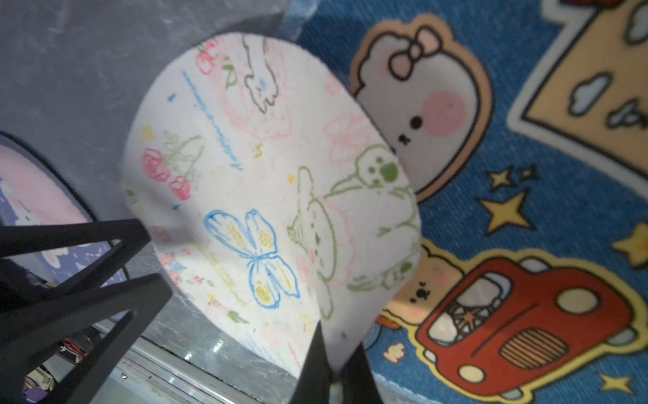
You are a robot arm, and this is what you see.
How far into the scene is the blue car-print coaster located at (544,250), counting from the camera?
2.8 inches
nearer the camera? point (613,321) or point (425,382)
Point (613,321)
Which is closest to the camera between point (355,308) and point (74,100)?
Point (355,308)
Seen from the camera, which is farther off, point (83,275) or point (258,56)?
Point (83,275)
